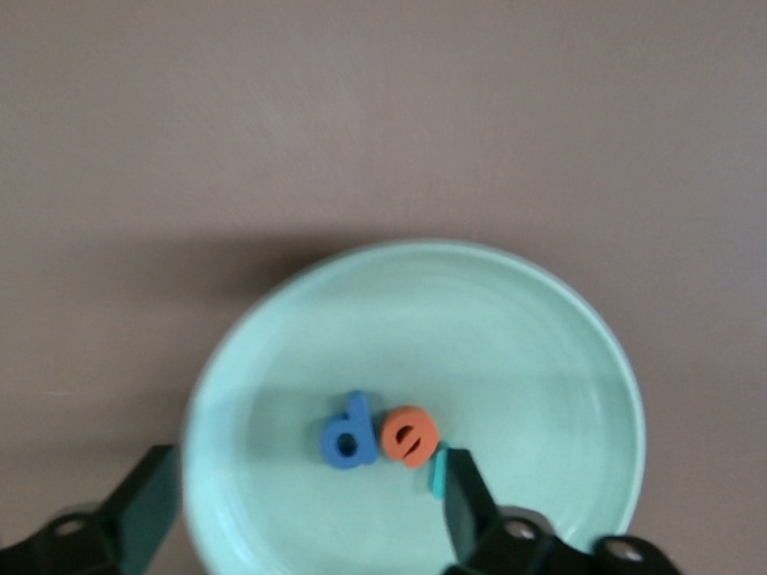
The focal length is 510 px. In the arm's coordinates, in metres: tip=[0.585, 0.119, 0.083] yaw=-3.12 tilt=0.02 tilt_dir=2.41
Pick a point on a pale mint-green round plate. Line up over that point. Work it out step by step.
Pale mint-green round plate: pixel (458, 330)
Where the gripper would land: (321, 387)
Gap right in the picture ≈ 0.064 m
Gap up in the picture ≈ 0.027 m
Picture right, in the arm's axes = (cos(yaw), sin(yaw)) = (cos(-3.12), sin(-3.12)) = (-1.000, -0.022)
Picture up, in the arm's axes = (-sin(yaw), cos(yaw)) = (0.022, -1.000)
Move = gap right × picture right + gap up × picture up = 0.064 × (-1.000, -0.022) + 0.027 × (0.022, -1.000) = (-0.063, -0.028) m
New position = tip + move = (0.585, 0.119) + (-0.063, -0.028) = (0.522, 0.091) m
Distance to move = √((-0.063)² + (-0.028)²) = 0.069 m
Lined up before the move (within 0.02 m)? 0.069 ≥ 0.02, so no
